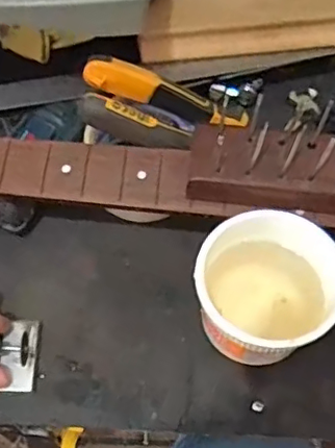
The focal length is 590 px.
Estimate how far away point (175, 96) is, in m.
0.43
